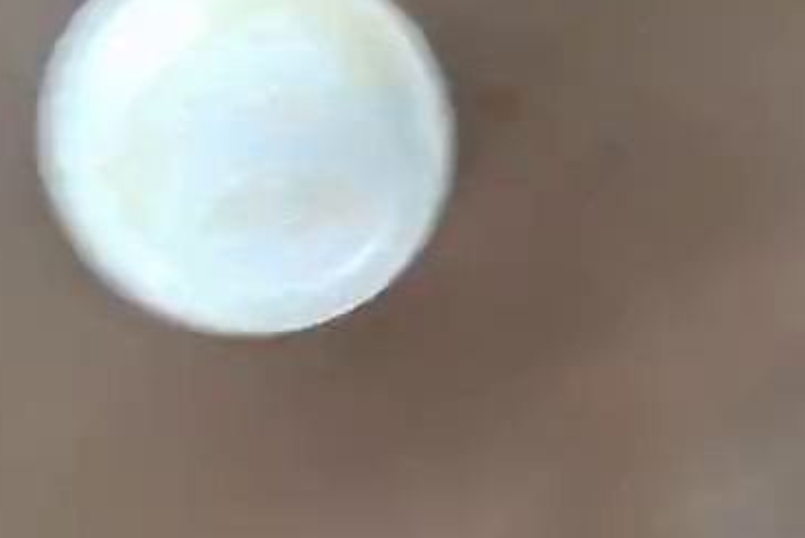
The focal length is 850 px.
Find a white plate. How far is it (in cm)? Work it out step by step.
Location: (244, 113)
Opposite edges: (38, 137), (452, 137)
Apparent size = 452 - 38 = 414 px
Real size ≈ 18.9 cm
Distance = focal length * real size / apparent size = 850 * 18.9 / 414 = 38.8 cm
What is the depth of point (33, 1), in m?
0.368
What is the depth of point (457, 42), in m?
0.406
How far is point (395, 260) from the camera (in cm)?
43.2
